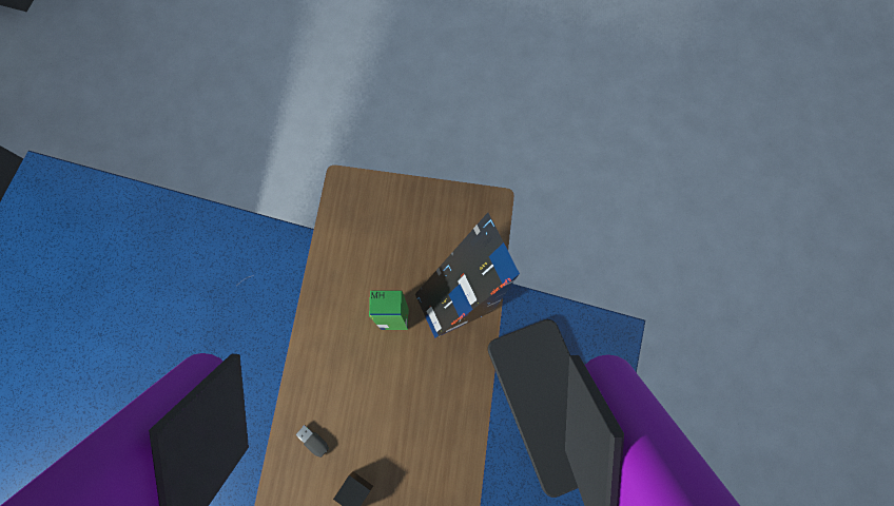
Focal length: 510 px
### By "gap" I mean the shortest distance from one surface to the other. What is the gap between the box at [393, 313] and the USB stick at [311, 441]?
Approximately 12 centimetres.

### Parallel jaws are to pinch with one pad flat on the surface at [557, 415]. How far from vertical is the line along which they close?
Approximately 0 degrees.

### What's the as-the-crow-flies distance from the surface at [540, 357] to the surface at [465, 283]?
Approximately 14 centimetres.

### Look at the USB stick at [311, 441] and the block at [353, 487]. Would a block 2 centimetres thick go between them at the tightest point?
Yes.

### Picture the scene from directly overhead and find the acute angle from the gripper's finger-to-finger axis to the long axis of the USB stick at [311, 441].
Approximately 40 degrees.

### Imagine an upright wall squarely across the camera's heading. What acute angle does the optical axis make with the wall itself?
Approximately 15 degrees.

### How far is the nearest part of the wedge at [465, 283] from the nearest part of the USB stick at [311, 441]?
Approximately 15 centimetres.

